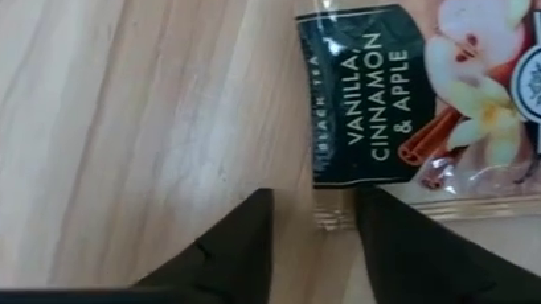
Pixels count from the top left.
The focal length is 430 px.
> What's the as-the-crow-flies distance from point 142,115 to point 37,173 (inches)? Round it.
1 in
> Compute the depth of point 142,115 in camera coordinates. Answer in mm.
94 mm
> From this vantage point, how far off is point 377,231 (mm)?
87 mm
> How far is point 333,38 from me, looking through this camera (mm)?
87 mm
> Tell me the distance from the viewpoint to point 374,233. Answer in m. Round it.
0.09 m
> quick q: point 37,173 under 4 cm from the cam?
no
